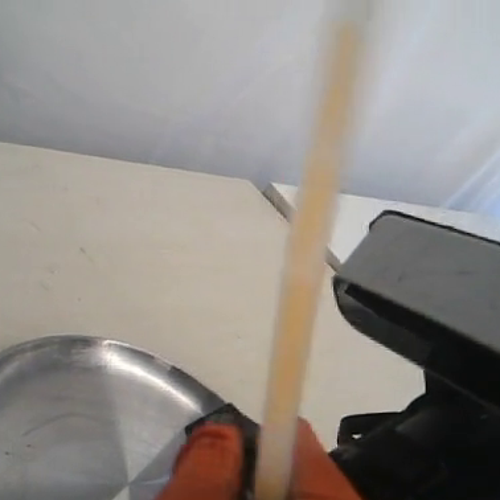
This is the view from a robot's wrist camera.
Query: I need to know whether the silver plate at [58, 451] is less than 0.18 meters from the hand's fingertips. Answer in JSON.
Result: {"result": false}
